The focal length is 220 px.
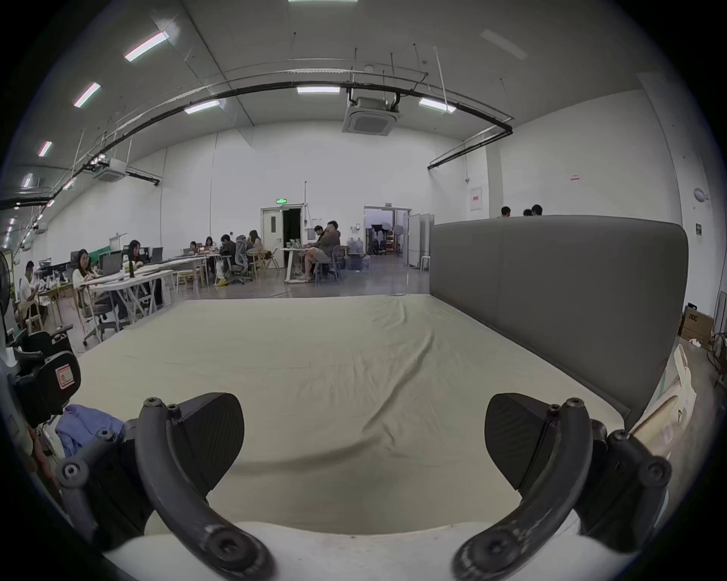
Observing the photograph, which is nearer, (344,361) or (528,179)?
(344,361)

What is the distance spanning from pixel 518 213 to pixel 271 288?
7.876 m

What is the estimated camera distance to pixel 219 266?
4.134m

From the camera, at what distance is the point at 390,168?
6.868m

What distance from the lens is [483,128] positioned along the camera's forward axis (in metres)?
5.511

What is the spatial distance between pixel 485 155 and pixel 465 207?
2333mm

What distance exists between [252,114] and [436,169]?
6916 millimetres

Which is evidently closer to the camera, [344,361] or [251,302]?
[344,361]

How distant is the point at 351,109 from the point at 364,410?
4.339 m

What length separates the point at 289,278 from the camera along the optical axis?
14.823 feet

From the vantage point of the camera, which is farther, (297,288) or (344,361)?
(297,288)

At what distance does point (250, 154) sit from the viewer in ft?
18.953

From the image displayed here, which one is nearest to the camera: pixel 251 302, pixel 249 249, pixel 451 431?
pixel 451 431

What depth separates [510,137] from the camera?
5.240m

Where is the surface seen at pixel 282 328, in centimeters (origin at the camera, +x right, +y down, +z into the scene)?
(-37.1, 17.1, 93.0)

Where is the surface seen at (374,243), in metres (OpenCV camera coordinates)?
(0.415, -1.799, 8.034)

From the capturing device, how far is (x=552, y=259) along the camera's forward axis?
532 mm

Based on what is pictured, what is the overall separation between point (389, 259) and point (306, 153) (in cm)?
497.6

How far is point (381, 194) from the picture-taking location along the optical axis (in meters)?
7.035

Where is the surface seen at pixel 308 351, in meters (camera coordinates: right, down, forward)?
(-0.195, 0.216, 0.734)

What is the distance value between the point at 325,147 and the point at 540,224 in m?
7.621

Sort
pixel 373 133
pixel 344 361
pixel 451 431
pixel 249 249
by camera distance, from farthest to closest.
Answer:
pixel 249 249
pixel 373 133
pixel 344 361
pixel 451 431

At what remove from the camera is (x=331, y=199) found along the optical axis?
6760 mm
